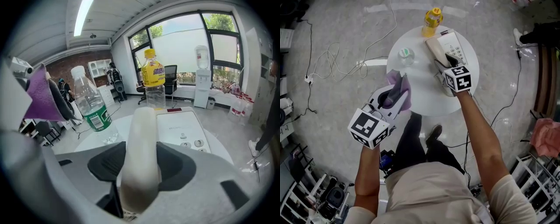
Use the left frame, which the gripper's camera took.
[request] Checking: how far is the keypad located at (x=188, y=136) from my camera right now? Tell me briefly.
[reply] Approximately 10.9 centimeters.
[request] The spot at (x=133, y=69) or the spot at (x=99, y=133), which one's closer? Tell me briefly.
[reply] The spot at (x=99, y=133).
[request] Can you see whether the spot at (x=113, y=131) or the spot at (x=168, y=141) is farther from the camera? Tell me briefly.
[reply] It's the spot at (x=113, y=131).
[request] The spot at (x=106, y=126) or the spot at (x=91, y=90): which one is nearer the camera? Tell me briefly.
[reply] The spot at (x=91, y=90), it seems.
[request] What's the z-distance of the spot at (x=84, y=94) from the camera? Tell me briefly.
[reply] The spot at (x=84, y=94) sits about 12.2 centimeters away.
